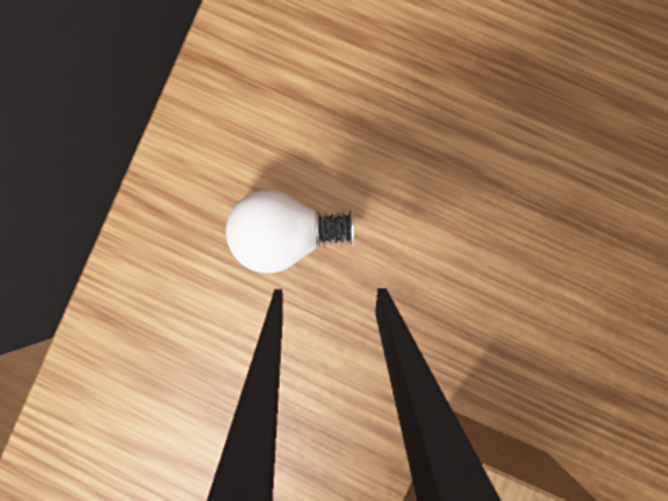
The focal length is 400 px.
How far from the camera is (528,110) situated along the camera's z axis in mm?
203

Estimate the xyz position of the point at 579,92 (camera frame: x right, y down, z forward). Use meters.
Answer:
(0.119, -0.077, 0.203)

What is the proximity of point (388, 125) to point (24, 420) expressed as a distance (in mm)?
245

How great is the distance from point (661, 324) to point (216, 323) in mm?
219

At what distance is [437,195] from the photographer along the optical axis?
8.02 inches

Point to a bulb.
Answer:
(281, 230)

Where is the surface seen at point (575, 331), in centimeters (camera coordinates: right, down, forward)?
(11.7, 4.0, 20.5)

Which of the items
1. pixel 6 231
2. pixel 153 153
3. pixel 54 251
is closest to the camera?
pixel 153 153

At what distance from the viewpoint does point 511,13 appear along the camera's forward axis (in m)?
0.203

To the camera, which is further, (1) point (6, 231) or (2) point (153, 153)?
(1) point (6, 231)

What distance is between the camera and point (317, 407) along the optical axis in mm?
205

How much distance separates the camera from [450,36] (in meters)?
0.203

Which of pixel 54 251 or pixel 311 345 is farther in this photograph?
pixel 54 251

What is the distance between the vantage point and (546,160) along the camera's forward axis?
0.668 ft

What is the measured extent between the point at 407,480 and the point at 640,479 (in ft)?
0.369

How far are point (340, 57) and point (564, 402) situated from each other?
20.4 cm

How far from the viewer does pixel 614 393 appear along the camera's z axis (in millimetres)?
205

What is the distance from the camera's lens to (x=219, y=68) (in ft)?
0.665
